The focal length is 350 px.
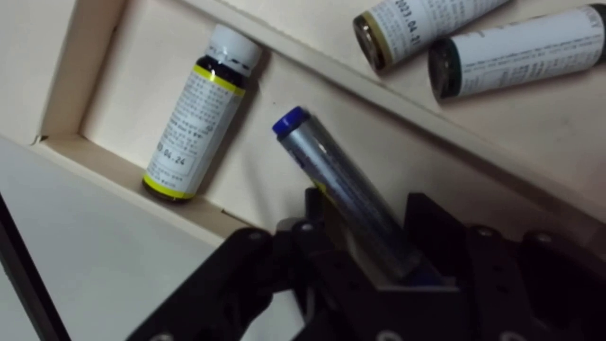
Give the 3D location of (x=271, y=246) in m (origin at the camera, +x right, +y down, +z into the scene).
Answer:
(-0.011, 0.026, 0.119)

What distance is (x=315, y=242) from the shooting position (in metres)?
0.12

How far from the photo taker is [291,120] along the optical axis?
0.490 ft

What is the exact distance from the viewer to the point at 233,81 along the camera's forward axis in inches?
5.62

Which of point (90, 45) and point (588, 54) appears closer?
point (588, 54)

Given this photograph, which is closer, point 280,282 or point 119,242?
point 280,282

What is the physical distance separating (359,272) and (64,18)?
14.7 centimetres

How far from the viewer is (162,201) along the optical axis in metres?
0.15

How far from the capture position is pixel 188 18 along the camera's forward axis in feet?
0.51

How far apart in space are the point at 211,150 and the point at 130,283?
0.10 metres

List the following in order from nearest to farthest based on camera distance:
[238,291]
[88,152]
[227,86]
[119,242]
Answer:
[238,291], [227,86], [88,152], [119,242]

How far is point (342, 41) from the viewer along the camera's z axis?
0.502 feet

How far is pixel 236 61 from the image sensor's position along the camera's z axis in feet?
0.46

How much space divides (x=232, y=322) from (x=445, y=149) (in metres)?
0.12

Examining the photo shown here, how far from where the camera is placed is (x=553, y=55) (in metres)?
0.13

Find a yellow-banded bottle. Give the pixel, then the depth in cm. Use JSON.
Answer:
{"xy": [194, 123], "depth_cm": 14.3}

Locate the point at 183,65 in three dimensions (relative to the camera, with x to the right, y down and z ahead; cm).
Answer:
(-5.6, -5.0, 16.1)

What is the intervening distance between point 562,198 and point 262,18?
0.15 m
